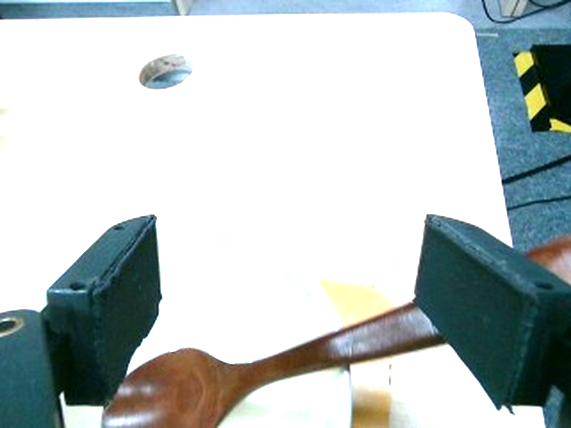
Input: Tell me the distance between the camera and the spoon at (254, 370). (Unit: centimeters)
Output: 14.1 cm
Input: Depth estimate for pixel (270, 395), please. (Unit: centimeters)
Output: 17.1 cm
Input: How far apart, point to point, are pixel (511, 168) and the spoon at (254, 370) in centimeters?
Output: 102.8 cm
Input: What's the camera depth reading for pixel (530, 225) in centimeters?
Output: 90.0 cm
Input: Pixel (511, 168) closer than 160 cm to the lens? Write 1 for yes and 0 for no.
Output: 1
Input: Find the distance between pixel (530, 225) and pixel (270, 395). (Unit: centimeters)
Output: 91.5 cm
